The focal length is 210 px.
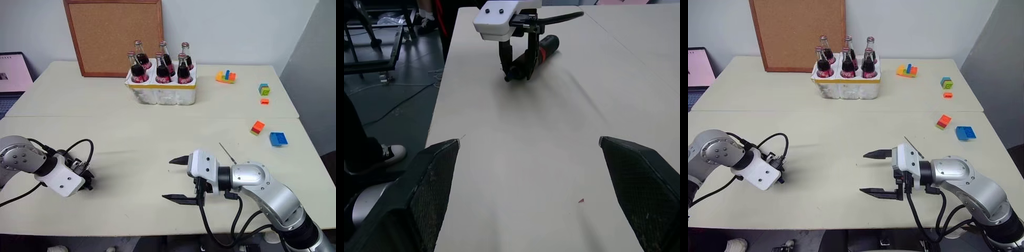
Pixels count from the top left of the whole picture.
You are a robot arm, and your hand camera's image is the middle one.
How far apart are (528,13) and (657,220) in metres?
0.281

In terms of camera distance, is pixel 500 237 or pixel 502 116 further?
pixel 502 116

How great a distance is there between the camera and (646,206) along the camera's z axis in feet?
0.225

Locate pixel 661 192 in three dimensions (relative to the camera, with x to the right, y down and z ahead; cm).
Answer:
(4.6, 2.0, 6.2)

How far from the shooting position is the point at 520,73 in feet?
1.070

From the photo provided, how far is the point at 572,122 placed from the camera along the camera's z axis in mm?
271

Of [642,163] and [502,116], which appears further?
[502,116]

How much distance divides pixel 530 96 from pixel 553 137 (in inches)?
3.41

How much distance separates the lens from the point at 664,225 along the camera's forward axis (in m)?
0.061

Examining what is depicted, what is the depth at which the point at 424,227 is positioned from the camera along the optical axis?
6.3 cm

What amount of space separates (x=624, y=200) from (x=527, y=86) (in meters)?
0.264

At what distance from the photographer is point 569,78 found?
0.347 meters

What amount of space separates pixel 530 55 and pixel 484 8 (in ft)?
0.297

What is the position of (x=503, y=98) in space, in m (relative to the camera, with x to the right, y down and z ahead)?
(-0.008, -0.042, 0.306)

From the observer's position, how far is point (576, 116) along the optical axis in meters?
0.280

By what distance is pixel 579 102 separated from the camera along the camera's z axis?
0.301m

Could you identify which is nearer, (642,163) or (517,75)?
(642,163)
